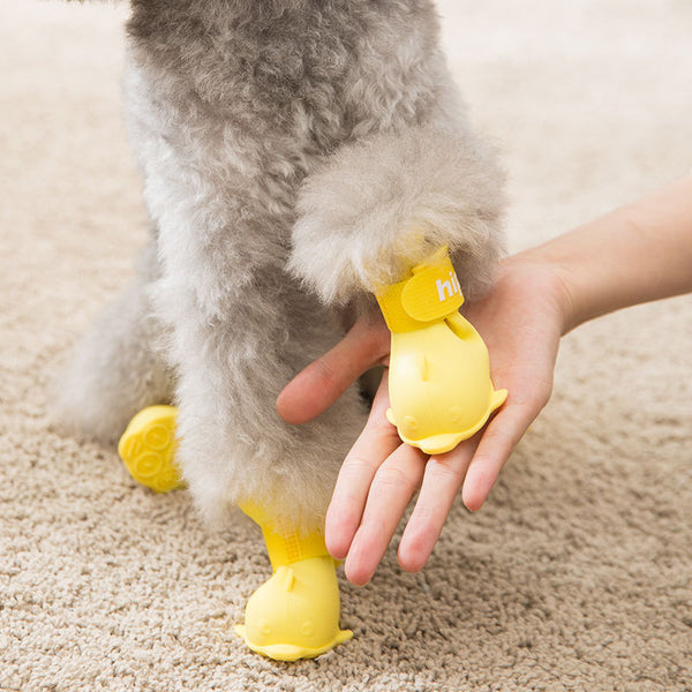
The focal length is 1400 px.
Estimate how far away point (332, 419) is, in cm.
66.4
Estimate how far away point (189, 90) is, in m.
0.618
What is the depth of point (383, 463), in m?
0.623
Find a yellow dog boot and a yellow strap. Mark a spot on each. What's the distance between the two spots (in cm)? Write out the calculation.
Yellow dog boot: pixel (436, 360), depth ≈ 60.7 cm
Yellow strap: pixel (422, 294), depth ≈ 61.1 cm
Difference across the image ≈ 2.9 cm
Depth difference = 61.1 - 60.7 = 0.4 cm
Total distance = √(difference across the image² + depth difference²) = √(2.9² + 0.4²) = 2.9 cm
